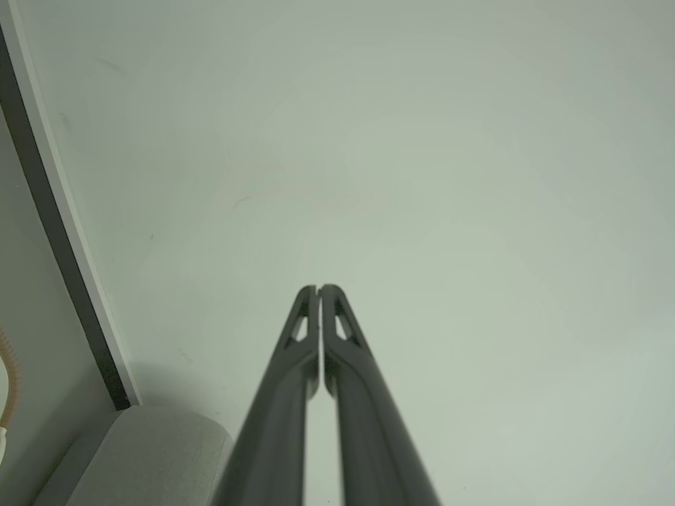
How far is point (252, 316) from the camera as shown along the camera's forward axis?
0.711 m

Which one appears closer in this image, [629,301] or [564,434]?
[629,301]

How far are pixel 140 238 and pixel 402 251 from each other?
497 millimetres

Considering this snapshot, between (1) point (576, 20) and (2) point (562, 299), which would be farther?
(2) point (562, 299)

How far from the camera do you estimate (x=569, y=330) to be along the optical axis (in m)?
0.752

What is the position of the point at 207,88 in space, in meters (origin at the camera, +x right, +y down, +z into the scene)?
(-0.199, -0.252, 0.517)

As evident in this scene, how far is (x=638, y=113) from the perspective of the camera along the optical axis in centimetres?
56.3

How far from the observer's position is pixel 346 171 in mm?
587

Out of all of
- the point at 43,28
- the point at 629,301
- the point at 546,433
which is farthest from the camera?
the point at 546,433

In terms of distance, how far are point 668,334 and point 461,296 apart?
18.82 inches

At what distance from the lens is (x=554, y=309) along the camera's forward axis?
2.390 feet

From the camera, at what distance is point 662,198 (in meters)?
0.625

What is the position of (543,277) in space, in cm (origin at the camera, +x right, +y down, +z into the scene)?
(40.0, 4.8, 69.4)

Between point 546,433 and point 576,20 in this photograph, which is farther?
point 546,433

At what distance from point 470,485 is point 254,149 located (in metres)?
1.120

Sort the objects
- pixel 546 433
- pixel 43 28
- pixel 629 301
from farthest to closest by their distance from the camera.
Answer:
pixel 546 433 → pixel 629 301 → pixel 43 28

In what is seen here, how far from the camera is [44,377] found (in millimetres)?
588

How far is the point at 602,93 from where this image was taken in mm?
549

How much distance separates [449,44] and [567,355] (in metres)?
0.692

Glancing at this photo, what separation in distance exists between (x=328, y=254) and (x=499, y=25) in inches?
17.19

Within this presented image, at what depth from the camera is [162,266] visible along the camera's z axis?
64.7 centimetres

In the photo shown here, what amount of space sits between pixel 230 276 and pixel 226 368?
0.834 ft

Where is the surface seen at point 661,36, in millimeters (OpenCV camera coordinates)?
(472, -317, 515)
